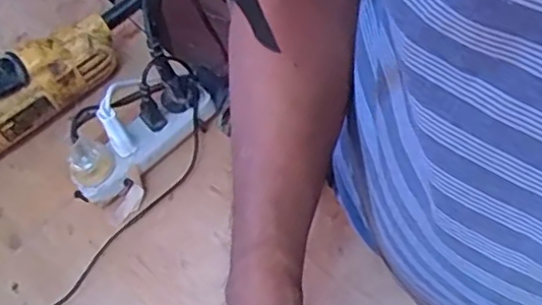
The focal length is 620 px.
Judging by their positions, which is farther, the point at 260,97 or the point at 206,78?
the point at 206,78

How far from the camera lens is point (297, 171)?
0.385 metres

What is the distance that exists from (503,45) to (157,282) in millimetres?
410

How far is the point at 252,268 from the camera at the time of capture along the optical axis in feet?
1.200

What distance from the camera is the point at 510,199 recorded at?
0.827ft

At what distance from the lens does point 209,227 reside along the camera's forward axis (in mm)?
574

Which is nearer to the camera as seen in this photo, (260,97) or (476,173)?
(476,173)

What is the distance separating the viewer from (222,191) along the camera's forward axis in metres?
0.584

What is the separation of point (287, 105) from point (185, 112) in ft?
0.713

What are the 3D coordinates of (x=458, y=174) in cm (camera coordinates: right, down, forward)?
(8.0, 1.0, 26.4)

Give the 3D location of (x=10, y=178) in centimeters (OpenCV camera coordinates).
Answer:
(-24.6, 2.6, 60.1)

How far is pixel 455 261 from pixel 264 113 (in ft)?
0.485

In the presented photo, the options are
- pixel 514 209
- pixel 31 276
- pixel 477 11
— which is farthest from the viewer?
pixel 31 276

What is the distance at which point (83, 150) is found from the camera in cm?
54.4

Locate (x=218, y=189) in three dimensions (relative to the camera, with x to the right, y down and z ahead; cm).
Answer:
(-4.9, 3.6, 58.5)

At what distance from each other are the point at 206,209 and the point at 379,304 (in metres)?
0.180

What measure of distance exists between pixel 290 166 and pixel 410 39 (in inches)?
5.87

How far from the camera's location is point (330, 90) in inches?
15.52

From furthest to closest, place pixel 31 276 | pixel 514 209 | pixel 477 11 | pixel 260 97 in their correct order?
pixel 31 276 > pixel 260 97 > pixel 514 209 > pixel 477 11

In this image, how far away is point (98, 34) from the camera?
1.996ft

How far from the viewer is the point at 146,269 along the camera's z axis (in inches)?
22.12

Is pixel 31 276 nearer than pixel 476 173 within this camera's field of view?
No

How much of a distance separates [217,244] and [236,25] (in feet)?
0.753
